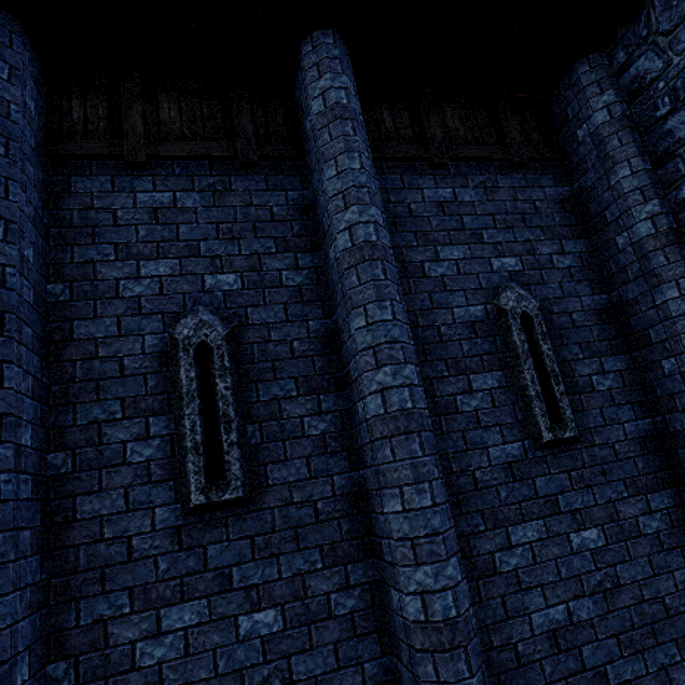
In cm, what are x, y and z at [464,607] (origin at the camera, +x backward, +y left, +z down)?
(-340, -89, 193)

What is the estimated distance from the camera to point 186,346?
426cm

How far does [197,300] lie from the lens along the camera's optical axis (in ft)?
14.8

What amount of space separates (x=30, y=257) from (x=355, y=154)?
9.57 feet

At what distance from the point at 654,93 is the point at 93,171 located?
6.01 meters

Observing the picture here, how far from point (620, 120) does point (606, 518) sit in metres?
4.44

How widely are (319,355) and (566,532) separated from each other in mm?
2959

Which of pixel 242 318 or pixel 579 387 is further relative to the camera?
pixel 579 387

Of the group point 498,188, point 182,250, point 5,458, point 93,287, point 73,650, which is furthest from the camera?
point 498,188

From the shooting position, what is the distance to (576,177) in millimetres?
5934

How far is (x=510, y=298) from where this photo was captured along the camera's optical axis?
5160 mm

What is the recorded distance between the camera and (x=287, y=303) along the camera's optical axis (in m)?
4.70

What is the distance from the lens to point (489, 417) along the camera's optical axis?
4.76 m

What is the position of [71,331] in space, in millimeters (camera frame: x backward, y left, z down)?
(-4197, 2364, -96)

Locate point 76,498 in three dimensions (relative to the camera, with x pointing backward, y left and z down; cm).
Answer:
(-380, 211, 124)

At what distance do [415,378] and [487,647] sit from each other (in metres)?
2.45

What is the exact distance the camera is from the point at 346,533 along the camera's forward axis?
413cm

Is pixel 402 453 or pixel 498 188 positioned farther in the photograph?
pixel 498 188

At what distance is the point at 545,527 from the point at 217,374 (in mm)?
3436

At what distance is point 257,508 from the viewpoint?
405 cm

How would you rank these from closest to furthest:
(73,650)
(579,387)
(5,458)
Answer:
(5,458), (73,650), (579,387)

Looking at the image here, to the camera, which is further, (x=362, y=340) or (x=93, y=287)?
(x=93, y=287)

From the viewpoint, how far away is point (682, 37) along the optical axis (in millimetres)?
4797
